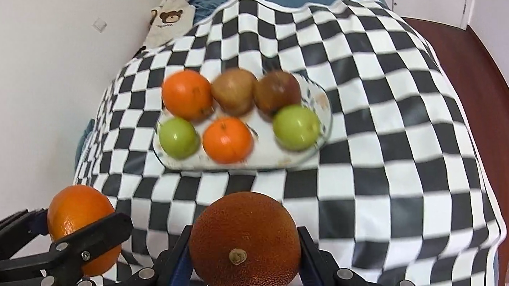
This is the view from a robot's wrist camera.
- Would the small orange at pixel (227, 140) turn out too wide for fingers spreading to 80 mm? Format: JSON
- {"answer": false}
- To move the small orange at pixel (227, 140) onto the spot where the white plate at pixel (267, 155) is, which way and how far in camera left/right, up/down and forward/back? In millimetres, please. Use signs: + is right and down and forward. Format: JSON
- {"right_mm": 49, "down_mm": 16, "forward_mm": 19}
